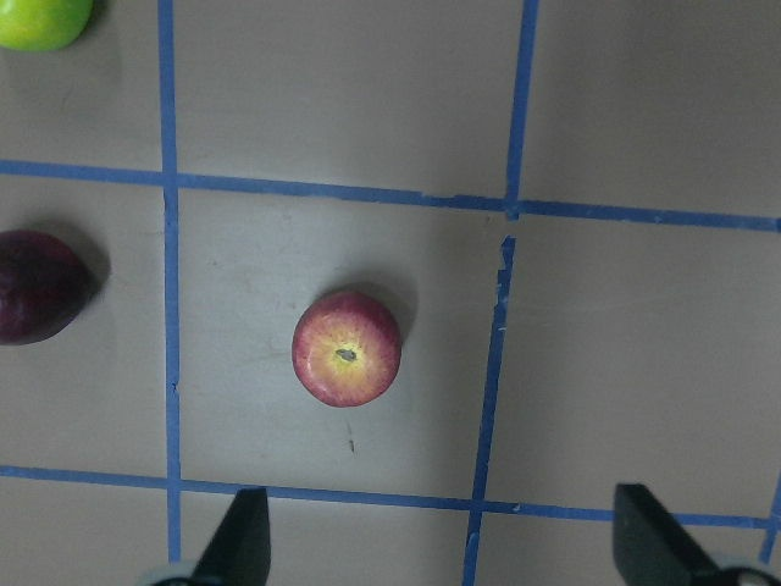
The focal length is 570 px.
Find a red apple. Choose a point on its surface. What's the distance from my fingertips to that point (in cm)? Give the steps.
Where the fingertips would meet: pixel (437, 498), depth ≈ 16.0 cm
Red apple: pixel (44, 280), depth ≈ 36.3 cm
Forward = object depth - fingertip depth = 36.3 - 16.0 = 20.3 cm
Right of the fingertips ≈ -23.7 cm
Down from the fingertips ≈ -6.7 cm
Total distance = √(forward² + right² + down²) = √(20.3² + (-23.7)² + (-6.7)²) = 31.9 cm
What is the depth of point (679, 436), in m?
0.438
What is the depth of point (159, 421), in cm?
43.9
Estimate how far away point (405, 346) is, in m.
0.424
